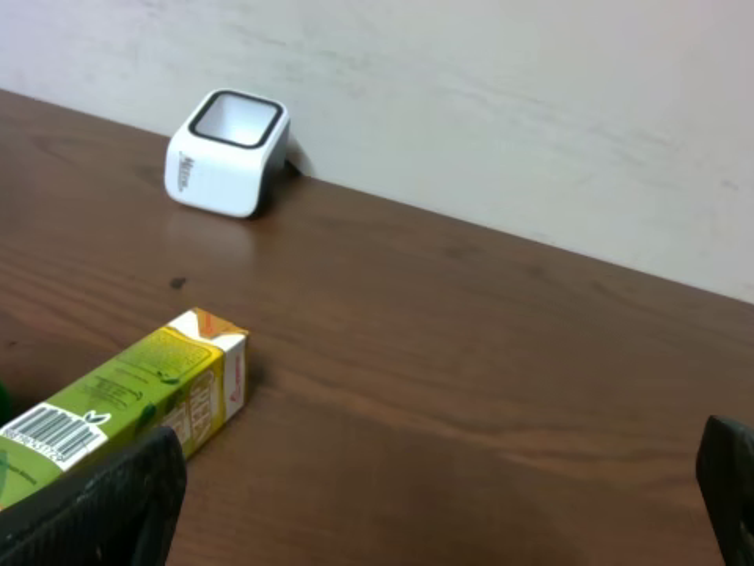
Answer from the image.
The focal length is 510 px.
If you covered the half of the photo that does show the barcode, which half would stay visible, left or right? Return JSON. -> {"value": "right"}
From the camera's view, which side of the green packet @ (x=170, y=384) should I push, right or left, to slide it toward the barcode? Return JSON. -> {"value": "right"}
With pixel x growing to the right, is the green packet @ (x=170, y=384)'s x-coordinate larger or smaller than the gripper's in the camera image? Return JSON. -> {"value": "smaller"}
